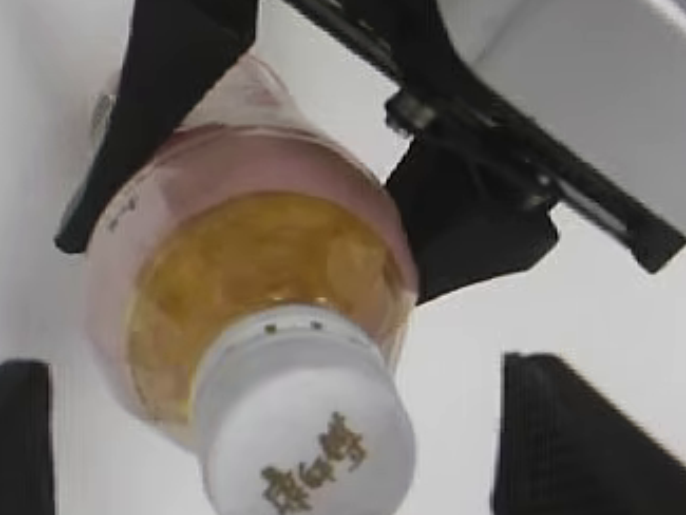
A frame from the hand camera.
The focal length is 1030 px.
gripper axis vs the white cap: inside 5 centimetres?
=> Yes.
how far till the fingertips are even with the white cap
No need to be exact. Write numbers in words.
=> Three centimetres.
